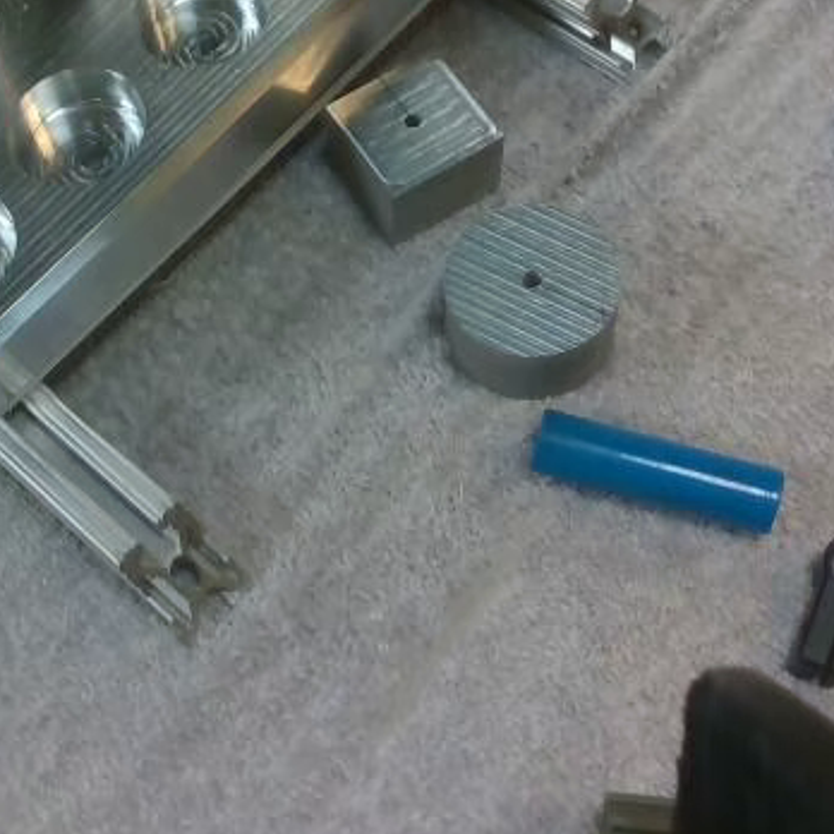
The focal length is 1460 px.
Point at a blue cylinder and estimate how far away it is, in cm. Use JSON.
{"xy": [583, 451], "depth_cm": 40.0}
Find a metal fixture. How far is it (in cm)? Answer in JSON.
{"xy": [418, 149], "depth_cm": 43.6}
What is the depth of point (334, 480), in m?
0.42
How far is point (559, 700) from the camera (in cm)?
38.8
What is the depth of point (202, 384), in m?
0.45
